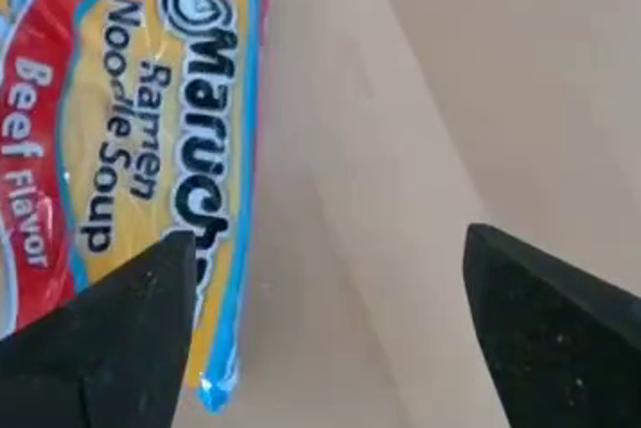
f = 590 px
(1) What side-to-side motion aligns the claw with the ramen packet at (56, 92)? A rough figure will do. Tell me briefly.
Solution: For the ramen packet: 6 centimeters to the left.
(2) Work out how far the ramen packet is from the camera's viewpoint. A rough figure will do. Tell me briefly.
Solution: 14 centimeters or so.
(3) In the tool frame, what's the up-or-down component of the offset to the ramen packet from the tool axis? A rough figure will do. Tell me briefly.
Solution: 2 centimeters up in the tool frame.
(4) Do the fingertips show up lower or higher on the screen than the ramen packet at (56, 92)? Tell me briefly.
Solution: In the photo, the fingertips appear lower than the ramen packet at (56, 92).
